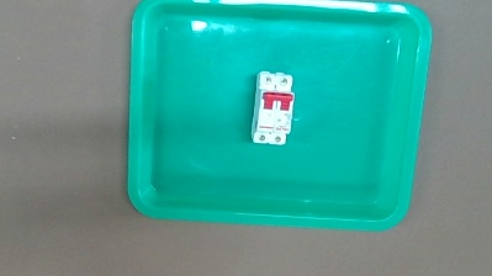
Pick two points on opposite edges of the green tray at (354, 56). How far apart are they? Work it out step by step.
Real size ≈ 33.2 cm
Opposite edges: (129, 103), (420, 118)
Size in pixels = √((420 - 129)² + (118 - 103)²) = 291 px
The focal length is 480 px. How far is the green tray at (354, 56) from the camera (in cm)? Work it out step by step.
Depth = focal length · real size / size in pixels = 480 · 33.2 / 291 = 54.8 cm
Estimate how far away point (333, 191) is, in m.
0.583
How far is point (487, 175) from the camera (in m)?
0.573
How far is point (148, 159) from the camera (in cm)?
57.5
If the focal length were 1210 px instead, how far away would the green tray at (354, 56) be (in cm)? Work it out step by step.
Depth = focal length · real size / size in pixels = 1210 · 33.2 / 291 = 138.0 cm
